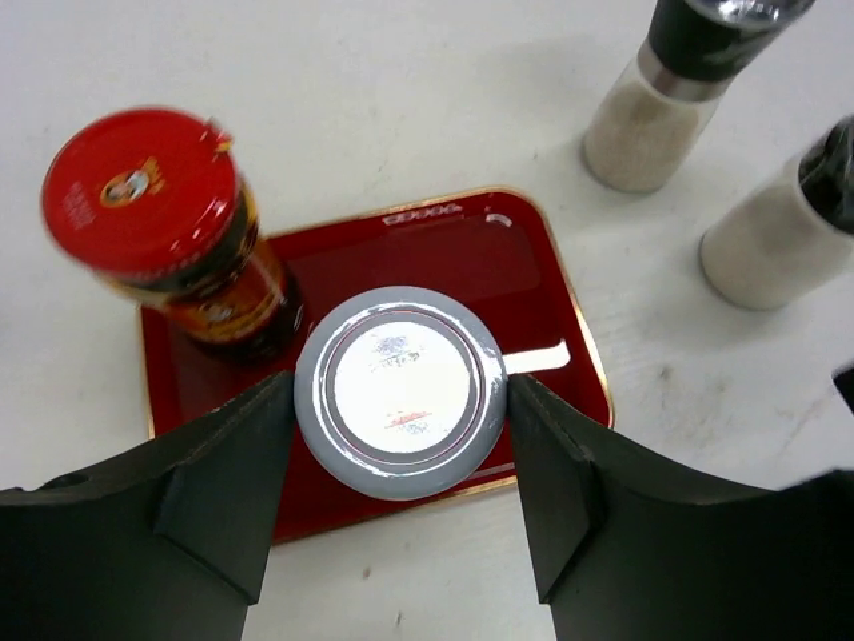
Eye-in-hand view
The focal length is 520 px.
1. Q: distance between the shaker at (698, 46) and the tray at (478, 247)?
approx. 147 millimeters
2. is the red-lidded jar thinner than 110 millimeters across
yes
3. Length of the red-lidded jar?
approx. 127 millimeters
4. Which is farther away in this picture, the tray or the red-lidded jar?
the tray
